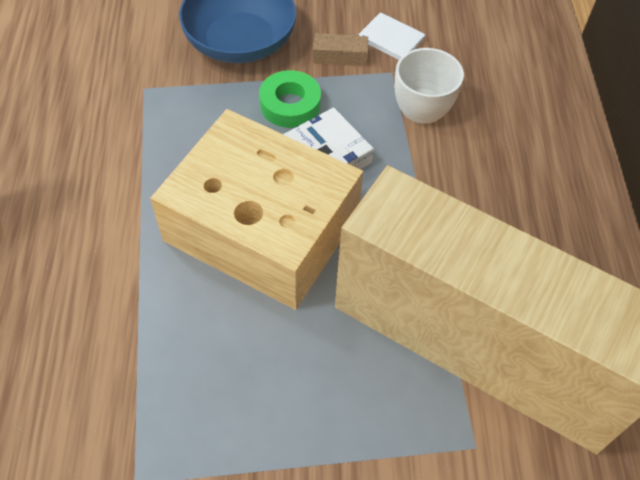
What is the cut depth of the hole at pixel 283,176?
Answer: 0.7 cm
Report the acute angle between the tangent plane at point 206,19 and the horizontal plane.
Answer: 32°
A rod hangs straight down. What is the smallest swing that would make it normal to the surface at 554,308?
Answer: 0°
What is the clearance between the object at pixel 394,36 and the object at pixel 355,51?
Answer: 0.8 cm
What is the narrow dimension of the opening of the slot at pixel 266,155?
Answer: 0.8 cm
